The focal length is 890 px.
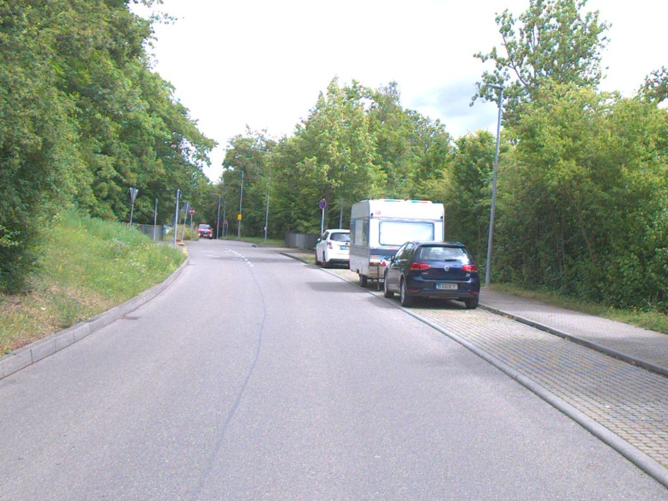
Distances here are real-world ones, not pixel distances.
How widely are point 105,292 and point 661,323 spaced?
10.7 meters

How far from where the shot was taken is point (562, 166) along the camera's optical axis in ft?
66.9

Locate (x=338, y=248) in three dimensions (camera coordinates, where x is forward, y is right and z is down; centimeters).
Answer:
(3830, 22, -10)

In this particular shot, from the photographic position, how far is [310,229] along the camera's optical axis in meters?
69.1

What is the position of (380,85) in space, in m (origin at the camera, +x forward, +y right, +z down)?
(68.72, 3.61, -12.10)

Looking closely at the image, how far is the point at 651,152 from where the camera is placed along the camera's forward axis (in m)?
18.9

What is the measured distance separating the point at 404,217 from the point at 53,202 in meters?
13.5

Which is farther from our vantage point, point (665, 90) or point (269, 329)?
point (269, 329)

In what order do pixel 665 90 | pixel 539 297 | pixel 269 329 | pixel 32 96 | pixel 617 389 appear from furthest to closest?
pixel 539 297 > pixel 269 329 > pixel 665 90 > pixel 32 96 > pixel 617 389

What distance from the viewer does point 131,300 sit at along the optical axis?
18374 mm

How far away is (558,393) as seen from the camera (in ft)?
29.4

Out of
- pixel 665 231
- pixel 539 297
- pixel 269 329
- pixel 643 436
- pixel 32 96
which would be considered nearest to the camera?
pixel 643 436

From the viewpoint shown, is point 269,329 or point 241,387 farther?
point 269,329

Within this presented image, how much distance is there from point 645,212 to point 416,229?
7.81 meters

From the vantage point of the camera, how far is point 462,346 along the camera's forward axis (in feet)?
43.3

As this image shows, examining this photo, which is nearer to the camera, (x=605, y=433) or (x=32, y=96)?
(x=605, y=433)

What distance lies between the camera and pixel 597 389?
31.2 feet

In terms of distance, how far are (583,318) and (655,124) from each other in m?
4.94

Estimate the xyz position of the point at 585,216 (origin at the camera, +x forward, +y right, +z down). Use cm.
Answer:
(2104, 600, -77)

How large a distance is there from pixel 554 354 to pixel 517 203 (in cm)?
1552

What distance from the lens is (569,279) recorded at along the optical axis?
23293 mm

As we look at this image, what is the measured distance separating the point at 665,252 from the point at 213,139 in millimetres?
53312

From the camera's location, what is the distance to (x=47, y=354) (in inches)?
441
